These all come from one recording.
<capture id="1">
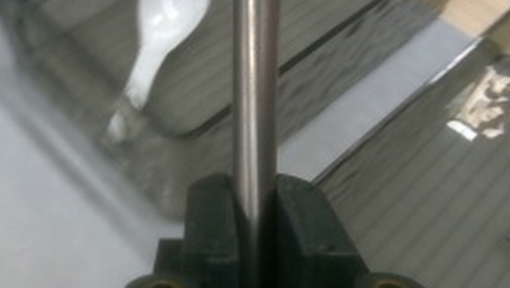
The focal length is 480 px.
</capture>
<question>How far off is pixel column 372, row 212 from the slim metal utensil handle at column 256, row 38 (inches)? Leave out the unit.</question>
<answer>7.6</answer>
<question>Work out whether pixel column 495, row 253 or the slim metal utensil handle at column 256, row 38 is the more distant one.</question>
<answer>pixel column 495, row 253</answer>
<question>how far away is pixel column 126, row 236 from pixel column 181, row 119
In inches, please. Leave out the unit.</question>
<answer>3.0</answer>
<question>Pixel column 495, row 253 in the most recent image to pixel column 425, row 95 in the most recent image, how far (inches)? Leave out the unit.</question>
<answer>3.9</answer>
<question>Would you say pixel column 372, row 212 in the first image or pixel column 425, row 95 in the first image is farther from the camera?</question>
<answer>pixel column 372, row 212 in the first image</answer>
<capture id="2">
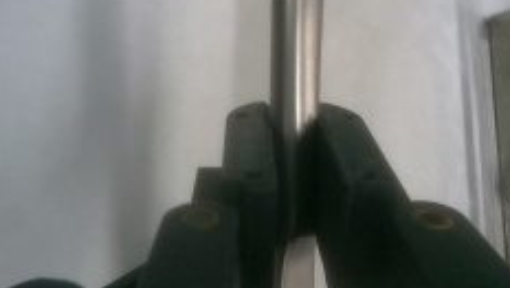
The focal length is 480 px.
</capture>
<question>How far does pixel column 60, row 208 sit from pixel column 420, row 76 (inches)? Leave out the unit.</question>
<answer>6.4</answer>
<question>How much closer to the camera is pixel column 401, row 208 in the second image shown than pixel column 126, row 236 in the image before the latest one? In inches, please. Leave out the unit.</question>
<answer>6.3</answer>
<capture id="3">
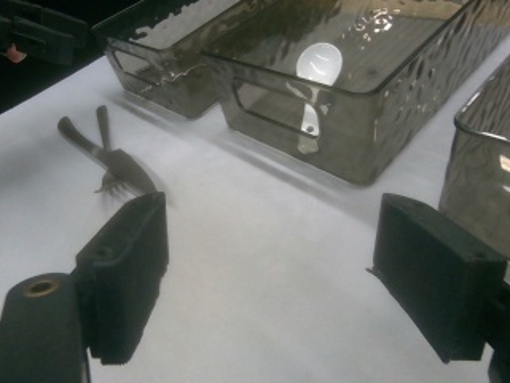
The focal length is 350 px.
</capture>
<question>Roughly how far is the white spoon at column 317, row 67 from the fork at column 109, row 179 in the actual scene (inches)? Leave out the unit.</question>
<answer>8.7</answer>
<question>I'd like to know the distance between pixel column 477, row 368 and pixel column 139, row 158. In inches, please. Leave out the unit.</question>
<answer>11.5</answer>
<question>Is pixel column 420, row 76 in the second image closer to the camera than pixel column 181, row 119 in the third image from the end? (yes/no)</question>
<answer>Yes.</answer>
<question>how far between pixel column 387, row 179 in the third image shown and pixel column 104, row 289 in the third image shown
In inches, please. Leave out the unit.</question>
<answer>8.7</answer>
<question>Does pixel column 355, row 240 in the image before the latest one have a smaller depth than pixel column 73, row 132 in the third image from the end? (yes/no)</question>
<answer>Yes.</answer>
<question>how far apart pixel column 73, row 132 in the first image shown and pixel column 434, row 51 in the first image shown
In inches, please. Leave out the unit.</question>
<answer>9.5</answer>
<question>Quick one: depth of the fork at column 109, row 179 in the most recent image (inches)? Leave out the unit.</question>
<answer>12.3</answer>
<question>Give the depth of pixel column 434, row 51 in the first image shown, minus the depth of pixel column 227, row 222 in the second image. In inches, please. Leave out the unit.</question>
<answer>10.8</answer>
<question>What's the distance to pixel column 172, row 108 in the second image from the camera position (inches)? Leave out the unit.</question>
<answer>5.5</answer>
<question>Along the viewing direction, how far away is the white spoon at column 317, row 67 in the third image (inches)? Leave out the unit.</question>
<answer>12.9</answer>
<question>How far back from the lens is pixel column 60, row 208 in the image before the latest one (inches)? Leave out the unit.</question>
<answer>4.7</answer>
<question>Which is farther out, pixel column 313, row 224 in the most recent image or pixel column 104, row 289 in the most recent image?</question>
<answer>pixel column 313, row 224 in the most recent image</answer>
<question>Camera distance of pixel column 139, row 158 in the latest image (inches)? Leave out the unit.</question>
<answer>12.9</answer>
